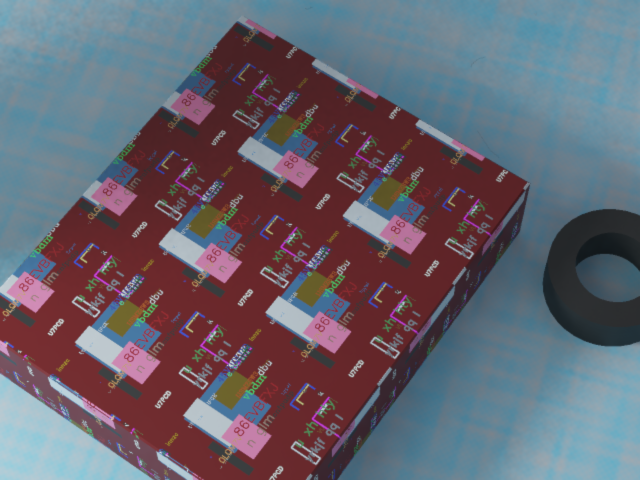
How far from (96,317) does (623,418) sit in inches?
8.44

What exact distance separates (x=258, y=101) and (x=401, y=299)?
10.8 cm

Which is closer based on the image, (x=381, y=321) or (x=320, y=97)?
(x=381, y=321)

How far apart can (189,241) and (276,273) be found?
0.123 ft

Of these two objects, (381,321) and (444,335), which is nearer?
(381,321)

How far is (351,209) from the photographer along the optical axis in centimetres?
66.6

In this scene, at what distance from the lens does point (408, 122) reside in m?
0.69

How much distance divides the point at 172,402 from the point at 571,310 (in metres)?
0.17

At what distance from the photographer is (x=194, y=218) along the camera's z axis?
0.66 metres

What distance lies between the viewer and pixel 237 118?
2.251ft

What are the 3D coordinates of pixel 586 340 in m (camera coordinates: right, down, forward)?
(0.110, 0.041, 0.684)

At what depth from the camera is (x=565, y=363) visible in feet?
2.23

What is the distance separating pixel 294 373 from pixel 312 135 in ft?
0.35

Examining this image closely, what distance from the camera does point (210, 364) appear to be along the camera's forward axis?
63.4cm

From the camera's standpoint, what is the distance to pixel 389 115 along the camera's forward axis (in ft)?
2.25

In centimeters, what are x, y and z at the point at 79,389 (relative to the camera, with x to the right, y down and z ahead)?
(-9.1, 5.7, 62.9)

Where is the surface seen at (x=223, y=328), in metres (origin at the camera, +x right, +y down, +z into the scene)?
(-0.037, 0.034, 0.641)

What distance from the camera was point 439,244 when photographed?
65.8 cm

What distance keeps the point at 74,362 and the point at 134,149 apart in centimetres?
9.7

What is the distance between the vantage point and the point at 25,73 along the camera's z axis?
2.456 feet
